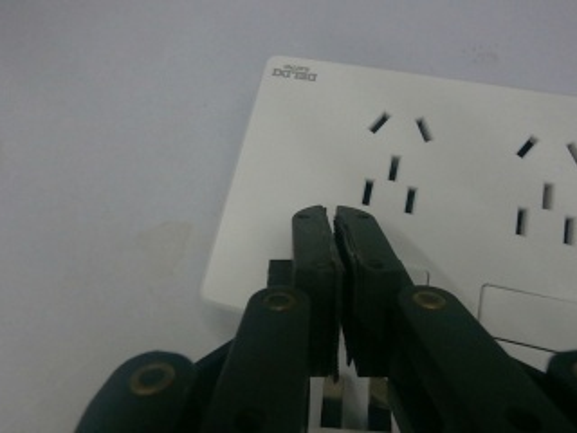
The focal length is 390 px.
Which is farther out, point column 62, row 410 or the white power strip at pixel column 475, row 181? I think point column 62, row 410.
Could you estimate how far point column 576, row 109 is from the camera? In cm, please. About 12 centimeters.
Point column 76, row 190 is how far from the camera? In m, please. About 0.16 meters.
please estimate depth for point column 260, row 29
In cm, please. Its depth is about 17 centimeters.
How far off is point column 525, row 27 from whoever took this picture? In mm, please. It's about 153 millimeters away.
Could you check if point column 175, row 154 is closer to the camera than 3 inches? no
